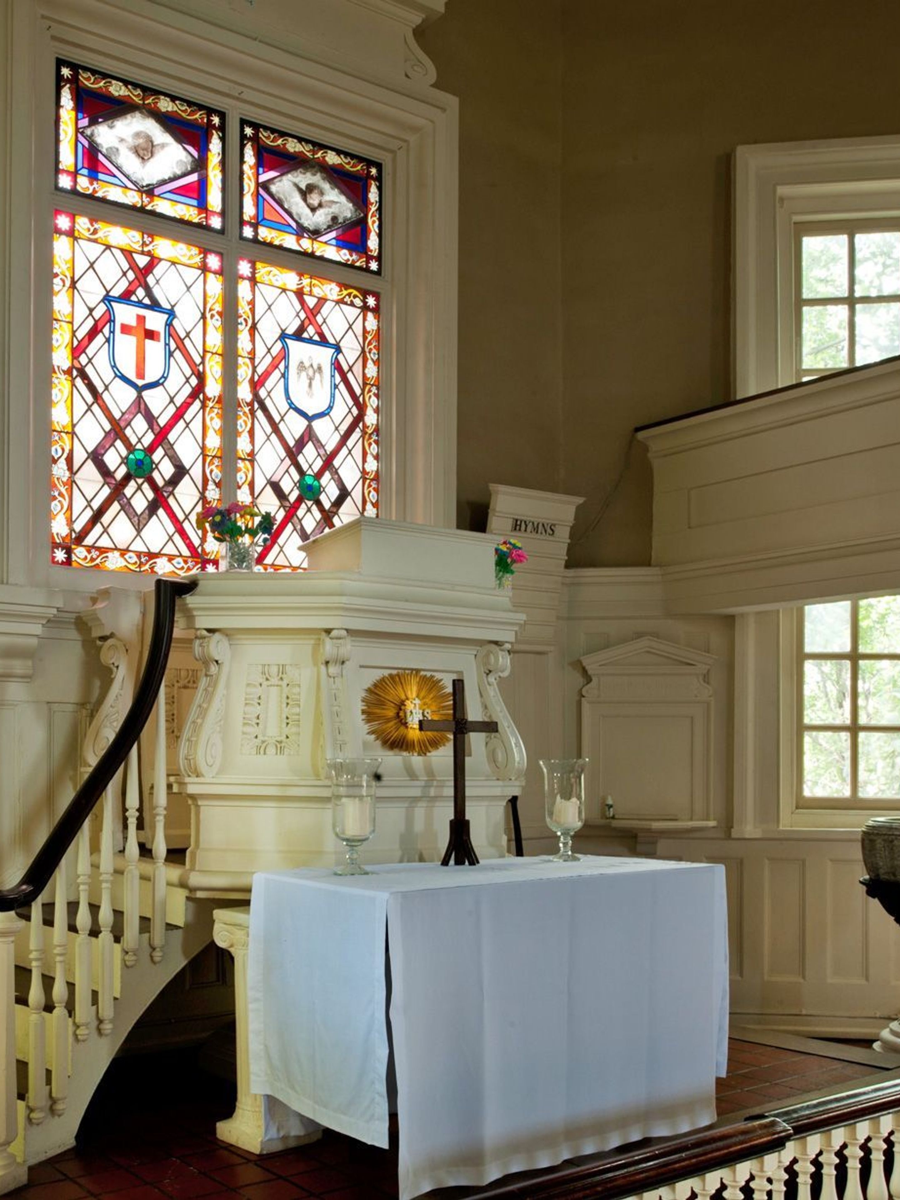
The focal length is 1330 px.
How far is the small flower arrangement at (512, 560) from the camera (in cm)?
437.1
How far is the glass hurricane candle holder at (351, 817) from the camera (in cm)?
355.3
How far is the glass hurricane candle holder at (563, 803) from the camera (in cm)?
406.6
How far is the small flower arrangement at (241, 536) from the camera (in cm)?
452.7
